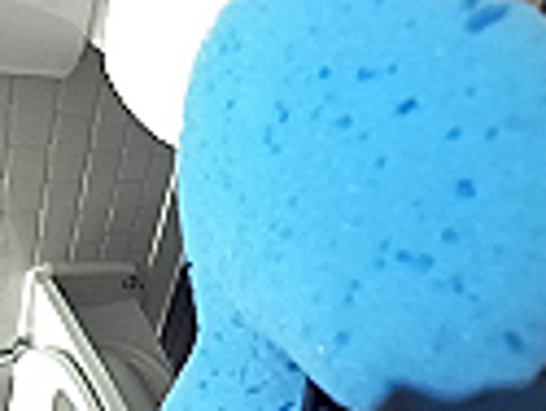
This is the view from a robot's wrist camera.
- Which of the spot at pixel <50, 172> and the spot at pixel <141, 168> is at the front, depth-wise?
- Pretty sure it's the spot at pixel <50, 172>.
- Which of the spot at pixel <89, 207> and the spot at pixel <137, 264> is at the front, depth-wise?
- Pretty sure it's the spot at pixel <89, 207>.
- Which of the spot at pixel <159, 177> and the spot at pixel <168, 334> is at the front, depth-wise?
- Pretty sure it's the spot at pixel <159, 177>.
